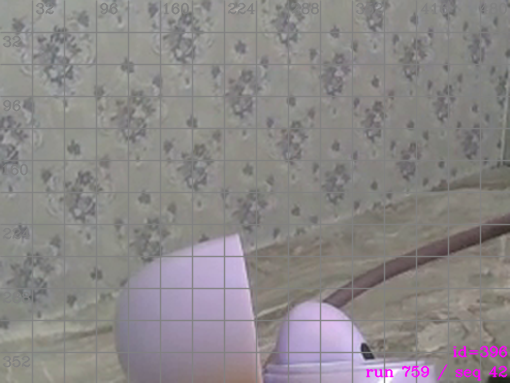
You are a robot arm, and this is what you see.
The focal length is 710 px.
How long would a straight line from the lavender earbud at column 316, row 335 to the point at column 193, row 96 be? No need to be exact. approx. 0.64 metres
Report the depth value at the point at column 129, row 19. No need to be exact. approx. 0.65 metres
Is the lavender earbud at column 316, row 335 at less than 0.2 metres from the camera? yes
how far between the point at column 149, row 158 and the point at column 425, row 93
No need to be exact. approx. 0.36 metres
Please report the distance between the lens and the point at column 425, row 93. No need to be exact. approx. 0.87 metres
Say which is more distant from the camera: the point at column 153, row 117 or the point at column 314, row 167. the point at column 314, row 167
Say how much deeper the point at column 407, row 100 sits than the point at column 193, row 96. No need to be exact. approx. 0.15 metres
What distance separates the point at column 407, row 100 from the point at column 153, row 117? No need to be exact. approx. 0.33 metres
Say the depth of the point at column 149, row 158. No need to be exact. approx. 0.70 metres
